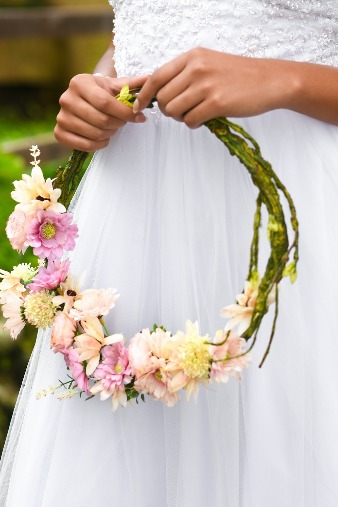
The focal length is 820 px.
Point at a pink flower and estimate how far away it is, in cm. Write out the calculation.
Location: (152, 365)
Edge pixels: (143, 329), (166, 404)
Size in the image = √((166 − 143)² + (404 − 329)²) = 78 px
Physical size ≈ 7.7 cm
Distance = focal length × physical size ÷ size in the image = 820 × 7.7 ÷ 78 = 80.9 cm
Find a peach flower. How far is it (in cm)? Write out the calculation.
Location: (189, 360)
Edge pixels: (188, 399), (190, 321)
Size in the image = √((190 − 188)² + (399 − 321)²) = 78 px
Physical size ≈ 7.3 cm
Distance = focal length × physical size ÷ size in the image = 820 × 7.3 ÷ 78 = 76.7 cm
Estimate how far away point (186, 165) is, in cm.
89.3
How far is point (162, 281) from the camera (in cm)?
88.5
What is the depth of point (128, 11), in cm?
94.7
